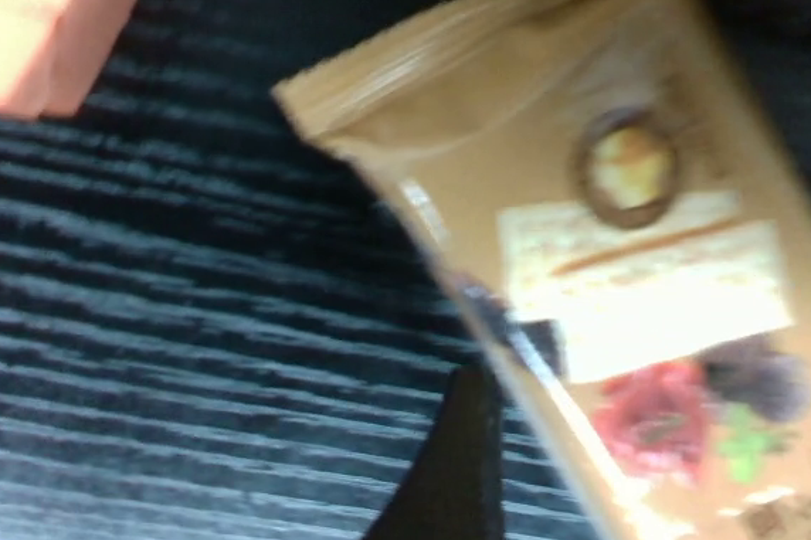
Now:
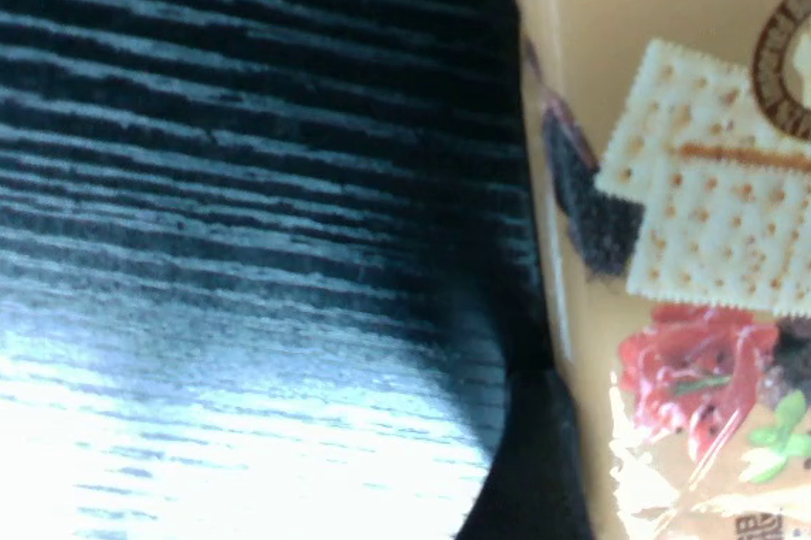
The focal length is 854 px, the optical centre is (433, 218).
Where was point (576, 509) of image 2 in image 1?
on the gripper
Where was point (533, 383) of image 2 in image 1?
on the gripper
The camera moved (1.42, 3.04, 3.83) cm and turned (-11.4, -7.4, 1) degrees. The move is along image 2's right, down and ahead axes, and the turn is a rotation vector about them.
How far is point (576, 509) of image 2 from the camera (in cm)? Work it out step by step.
Match in image 1: it moves with the camera, so can't triangulate
Estimated depth ~ 7.8 cm
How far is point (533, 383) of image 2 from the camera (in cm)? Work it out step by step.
Match in image 1: it moves with the camera, so can't triangulate
Estimated depth ~ 10.4 cm
